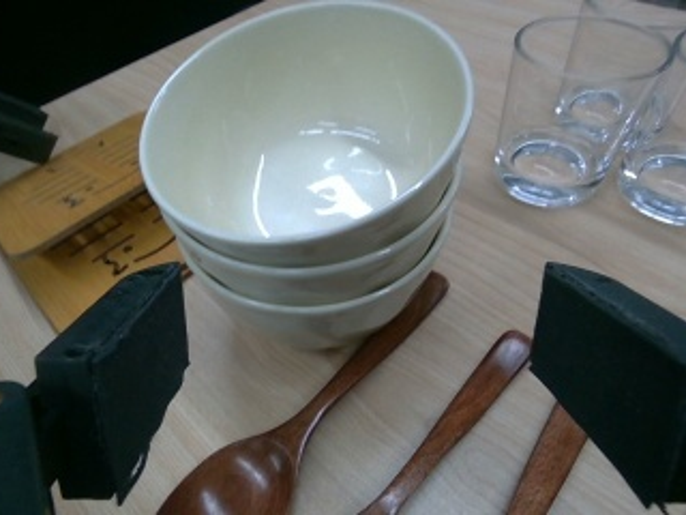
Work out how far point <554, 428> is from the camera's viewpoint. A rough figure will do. Point <554, 428> sits 20 centimetres from the camera.
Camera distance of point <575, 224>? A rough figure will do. In this image, the depth of point <575, 224> is roughly 28 centimetres.
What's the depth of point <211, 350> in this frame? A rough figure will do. Along the camera's viewing axis, point <211, 350> is 23 centimetres out.
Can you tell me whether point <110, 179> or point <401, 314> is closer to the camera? Of point <110, 179> and point <401, 314>, the camera is closer to point <401, 314>.
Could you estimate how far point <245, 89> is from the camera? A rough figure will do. From where the picture was taken, point <245, 89> is about 21 centimetres away.
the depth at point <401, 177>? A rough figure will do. The distance from the camera to point <401, 177> is 22 centimetres.
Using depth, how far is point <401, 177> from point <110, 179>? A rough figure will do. The vector from point <401, 177> to point <110, 179> has a length of 17 centimetres.
